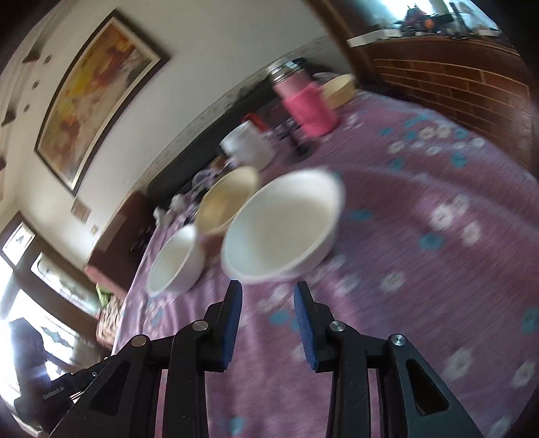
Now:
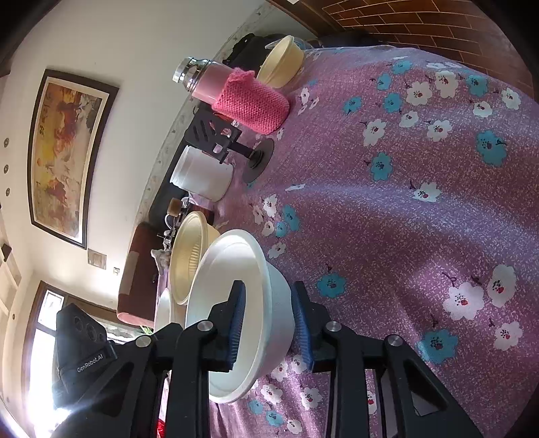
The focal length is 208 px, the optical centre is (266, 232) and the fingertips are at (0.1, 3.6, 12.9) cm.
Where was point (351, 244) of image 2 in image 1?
[378, 193]
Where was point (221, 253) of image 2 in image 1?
[280, 186]
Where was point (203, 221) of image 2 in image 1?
[255, 173]
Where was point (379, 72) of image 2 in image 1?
[407, 118]
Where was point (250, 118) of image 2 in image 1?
[309, 119]
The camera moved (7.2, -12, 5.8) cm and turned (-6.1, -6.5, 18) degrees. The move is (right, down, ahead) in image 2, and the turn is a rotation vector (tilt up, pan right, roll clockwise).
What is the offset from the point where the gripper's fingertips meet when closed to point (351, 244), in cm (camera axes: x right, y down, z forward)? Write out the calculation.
In image 1: (378, 193)
Lens distortion: too large to triangulate
Depth by eye ≈ 13.9 cm
Right of the camera ≈ 6.1 cm
Down from the camera ≈ 0.8 cm
Offset = (right, down, depth) − fingertips = (6.1, 0.8, 13.9) − (0.1, 3.6, 12.9) = (6.0, -2.8, 1.0) cm
Between the fingers? no
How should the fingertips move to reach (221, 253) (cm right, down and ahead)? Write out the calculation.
In image 1: (280, 186)
Lens distortion: small
With the camera's turn undone = (280, 186) rotated by (6.1, 6.5, -18) degrees = (285, 156)
Shift in y = 156 − 253 = -97 px
Pixels from centre = 156 − 232 = -76 px
Depth = (focal length × move down − pixels from centre × move ahead) ÷ shift = (208 × (-12) − (-76) × 5.8) ÷ (-97) = (-2496 − (-440.8)) ÷ (-97) = -2055.2 ÷ (-97) = 21.2 cm
Right of the camera = (x − centre x) × depth ÷ focal length = (221 − 266) × 21.2 ÷ 208 = -4.6 cm
Down from the camera = (y − centre y) × depth ÷ focal length = (253 − 232) × 21.2 ÷ 208 = 2.1 cm
Offset = (right, down, depth) − fingertips = (-4.6, 2.1, 21.2) − (0.1, 3.6, 12.9) = (-4.7, -1.5, 8.3) cm
Between the fingers? no
